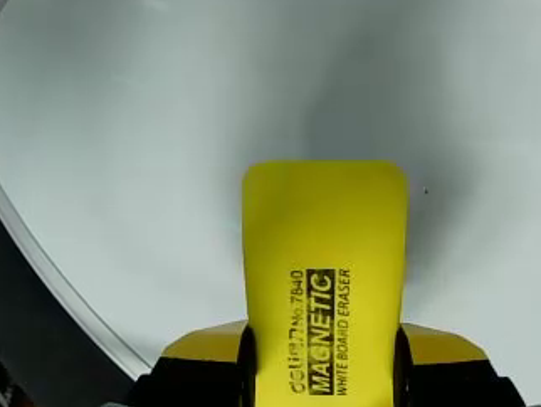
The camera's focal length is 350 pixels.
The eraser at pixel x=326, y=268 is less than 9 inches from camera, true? Yes
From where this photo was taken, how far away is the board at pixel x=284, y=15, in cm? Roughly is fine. About 14 centimeters
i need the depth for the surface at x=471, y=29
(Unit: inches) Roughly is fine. About 5 inches
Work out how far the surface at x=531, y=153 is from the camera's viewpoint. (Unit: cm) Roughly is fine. About 13 centimeters
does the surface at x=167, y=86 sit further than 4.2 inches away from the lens Yes
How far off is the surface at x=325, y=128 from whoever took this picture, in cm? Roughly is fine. About 15 centimeters
